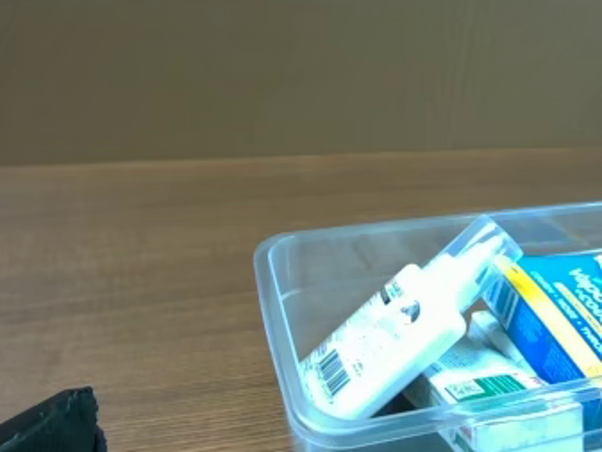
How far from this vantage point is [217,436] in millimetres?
314

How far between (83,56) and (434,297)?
427 millimetres

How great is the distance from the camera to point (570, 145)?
66.1 cm

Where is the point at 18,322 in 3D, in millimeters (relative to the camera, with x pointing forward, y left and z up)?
(400, 178, -62)

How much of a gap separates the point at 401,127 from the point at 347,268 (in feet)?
1.160

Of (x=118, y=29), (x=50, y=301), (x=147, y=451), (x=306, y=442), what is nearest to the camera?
(x=306, y=442)

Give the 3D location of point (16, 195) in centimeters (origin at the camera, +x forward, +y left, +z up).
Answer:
(54.8, 24.6, 2.7)

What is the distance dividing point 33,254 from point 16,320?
0.080m

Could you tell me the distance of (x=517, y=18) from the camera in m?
0.572

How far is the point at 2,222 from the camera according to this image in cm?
50.8

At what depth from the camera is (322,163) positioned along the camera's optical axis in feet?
2.007

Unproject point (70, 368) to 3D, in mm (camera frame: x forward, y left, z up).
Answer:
(361, 132, -83)

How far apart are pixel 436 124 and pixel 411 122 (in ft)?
0.096

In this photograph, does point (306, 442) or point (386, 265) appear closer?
point (306, 442)

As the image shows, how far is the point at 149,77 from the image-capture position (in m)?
0.569

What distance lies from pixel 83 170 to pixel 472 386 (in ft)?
1.517

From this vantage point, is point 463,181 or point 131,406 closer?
point 131,406

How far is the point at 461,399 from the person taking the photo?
0.247 m

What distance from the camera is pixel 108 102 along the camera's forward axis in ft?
1.894

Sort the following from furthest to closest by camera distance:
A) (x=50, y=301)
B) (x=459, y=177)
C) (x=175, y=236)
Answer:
(x=459, y=177)
(x=175, y=236)
(x=50, y=301)

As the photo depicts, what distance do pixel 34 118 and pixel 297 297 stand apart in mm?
391

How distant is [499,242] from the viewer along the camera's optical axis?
0.283m
